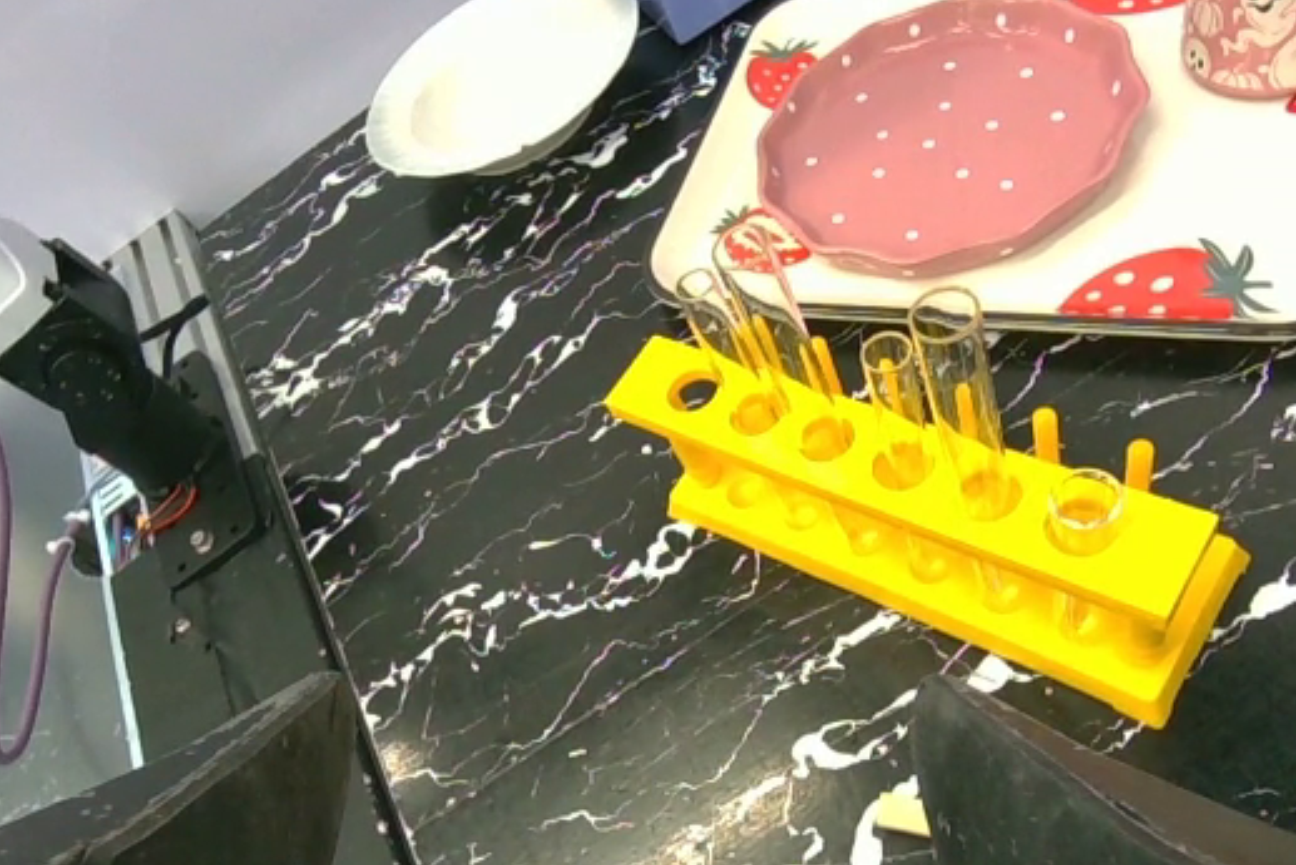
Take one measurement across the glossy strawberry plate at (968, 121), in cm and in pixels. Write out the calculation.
Real size ≈ 19.4 cm
Edges: (763, 204), (1136, 70)
Apparent size = √((1136 − 763)² + (204 − 70)²) = 396 px
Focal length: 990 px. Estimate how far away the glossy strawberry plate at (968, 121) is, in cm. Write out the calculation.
Distance = focal length × real size ÷ apparent size = 990 × 19.4 ÷ 396 = 48.5 cm
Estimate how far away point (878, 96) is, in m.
0.553
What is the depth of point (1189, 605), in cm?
35.9
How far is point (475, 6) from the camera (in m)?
0.725
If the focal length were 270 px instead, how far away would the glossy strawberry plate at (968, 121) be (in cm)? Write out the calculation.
Distance = focal length × real size ÷ apparent size = 270 × 19.4 ÷ 396 = 13.2 cm
